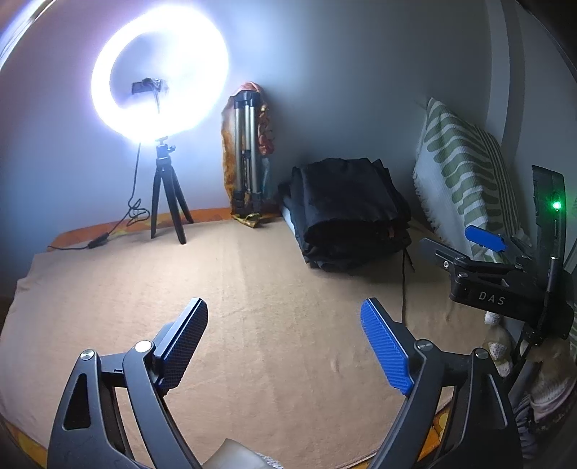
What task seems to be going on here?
A robot setup seems to be getting ready to handle the folded dark cloth on the table.
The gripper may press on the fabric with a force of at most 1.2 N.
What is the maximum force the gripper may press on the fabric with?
1.2 N
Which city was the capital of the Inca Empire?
Cusco
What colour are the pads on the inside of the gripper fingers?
Blue
Tell me how far into the scene point <278, 199> sits, measured from the camera.
21.0 inches
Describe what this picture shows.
A gripper with two fingers faces a tan-covered surface holding a lit ring light on a small tripod, a folded tripod in a bag and a pile of dark fabric, with another black robotic device and a striped cushion on the right.
